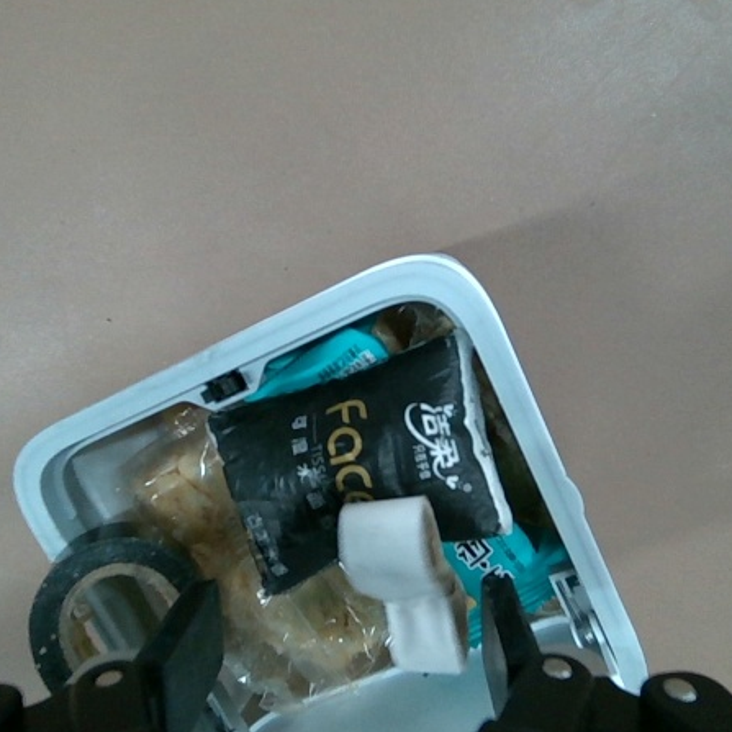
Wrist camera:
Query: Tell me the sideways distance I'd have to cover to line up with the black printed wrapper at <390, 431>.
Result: right: 1.0 cm
